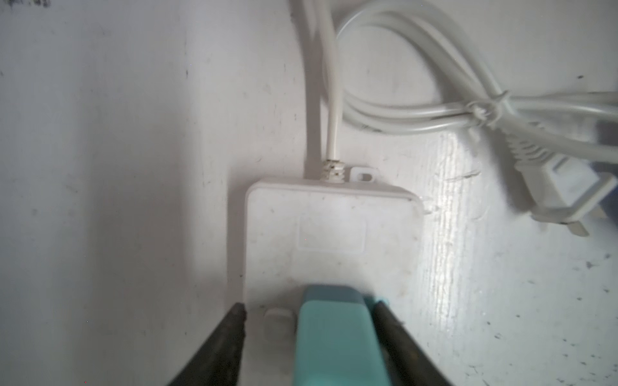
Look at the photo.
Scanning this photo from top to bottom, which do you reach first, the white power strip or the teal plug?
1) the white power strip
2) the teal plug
1
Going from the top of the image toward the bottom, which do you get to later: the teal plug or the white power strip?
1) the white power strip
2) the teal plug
2
